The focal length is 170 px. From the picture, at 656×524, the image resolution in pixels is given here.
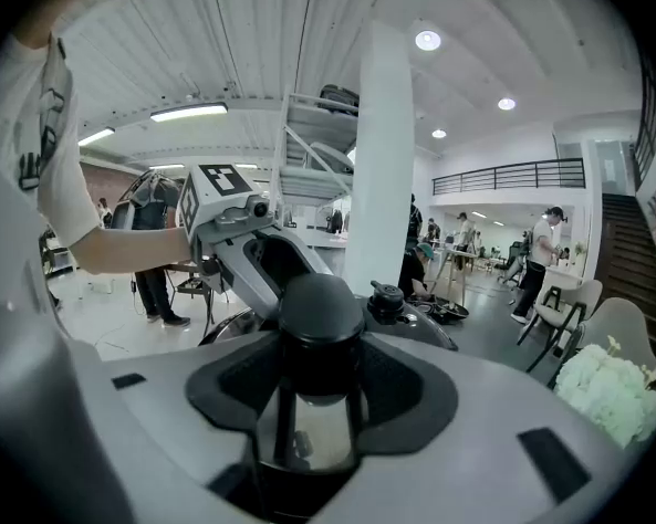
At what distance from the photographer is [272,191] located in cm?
87.5

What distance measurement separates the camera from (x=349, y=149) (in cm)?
132.2

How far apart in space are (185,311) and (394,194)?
2376 millimetres

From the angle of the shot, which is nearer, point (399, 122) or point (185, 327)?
point (399, 122)

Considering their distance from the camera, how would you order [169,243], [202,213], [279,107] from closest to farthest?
[202,213]
[169,243]
[279,107]

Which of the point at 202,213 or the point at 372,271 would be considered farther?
the point at 372,271

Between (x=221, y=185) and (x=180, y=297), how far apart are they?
2.583 meters

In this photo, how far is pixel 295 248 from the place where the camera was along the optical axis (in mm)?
194

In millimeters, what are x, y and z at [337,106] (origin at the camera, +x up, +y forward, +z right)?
(963, 800, 70)

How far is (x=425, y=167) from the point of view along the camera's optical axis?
228.66 inches

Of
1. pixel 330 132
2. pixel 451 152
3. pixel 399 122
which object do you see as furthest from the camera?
pixel 451 152

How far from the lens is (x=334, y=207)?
19.463 ft

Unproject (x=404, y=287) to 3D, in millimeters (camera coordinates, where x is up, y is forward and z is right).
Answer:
(-254, 1531, 734)

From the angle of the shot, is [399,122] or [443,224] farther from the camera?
[443,224]

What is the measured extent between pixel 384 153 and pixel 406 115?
29.3 centimetres

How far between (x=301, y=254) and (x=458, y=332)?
6.580 feet

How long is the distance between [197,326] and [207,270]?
6.171 ft

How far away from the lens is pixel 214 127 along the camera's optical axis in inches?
92.92

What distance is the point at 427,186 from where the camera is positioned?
19.774 ft

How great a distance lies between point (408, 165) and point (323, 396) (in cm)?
95.2

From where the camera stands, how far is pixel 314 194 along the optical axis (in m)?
1.651

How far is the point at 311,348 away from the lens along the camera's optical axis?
0.086 m

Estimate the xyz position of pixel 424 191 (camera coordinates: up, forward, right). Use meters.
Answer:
(2.856, 6.047, 3.999)
